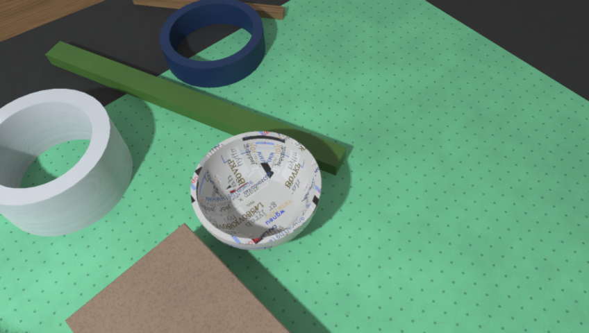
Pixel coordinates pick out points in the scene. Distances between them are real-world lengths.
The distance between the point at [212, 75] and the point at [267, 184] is 12 cm.
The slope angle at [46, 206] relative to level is 90°.
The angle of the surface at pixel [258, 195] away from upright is 90°.
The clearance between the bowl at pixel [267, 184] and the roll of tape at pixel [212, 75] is 9 cm.
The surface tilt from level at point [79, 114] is 90°.
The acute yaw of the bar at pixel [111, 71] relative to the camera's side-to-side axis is 27°.
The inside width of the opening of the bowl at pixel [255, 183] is 8 cm.
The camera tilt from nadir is 33°.
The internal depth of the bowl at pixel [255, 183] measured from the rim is 3 cm.
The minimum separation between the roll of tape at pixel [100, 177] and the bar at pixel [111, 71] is 4 cm.
